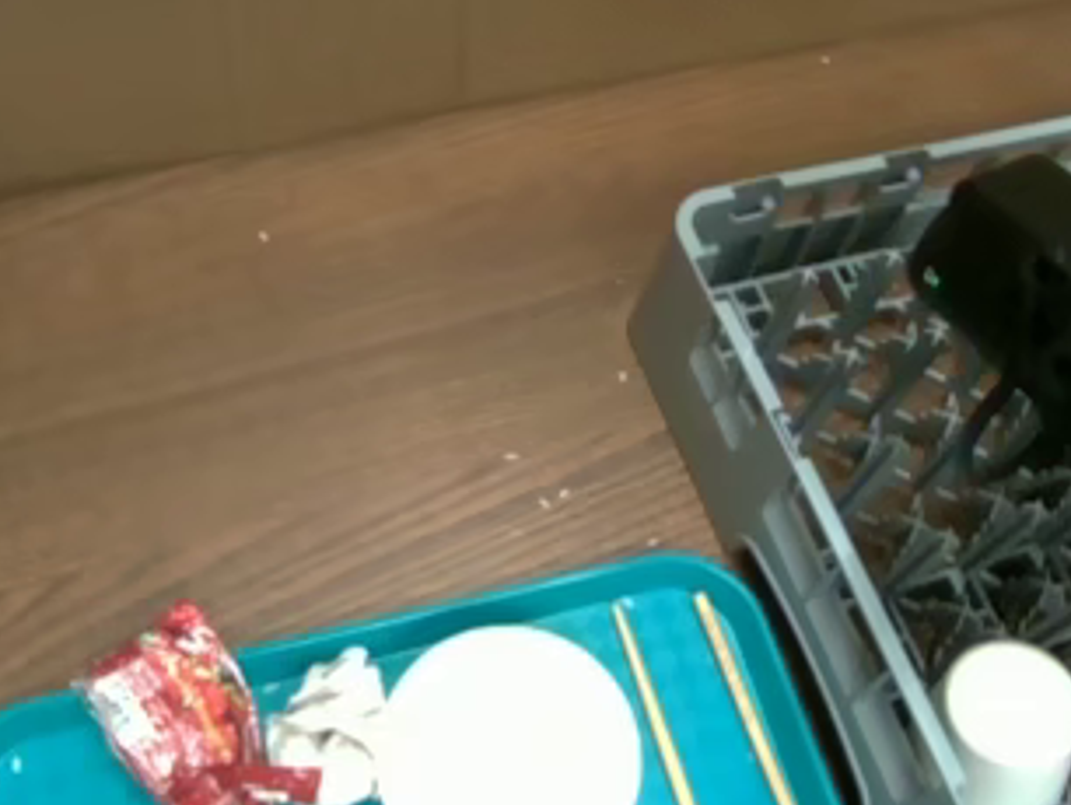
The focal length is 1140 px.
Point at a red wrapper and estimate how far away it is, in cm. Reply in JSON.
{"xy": [169, 701], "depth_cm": 52.9}
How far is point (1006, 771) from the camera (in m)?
0.47
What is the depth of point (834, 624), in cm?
53.9
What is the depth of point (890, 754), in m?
0.52
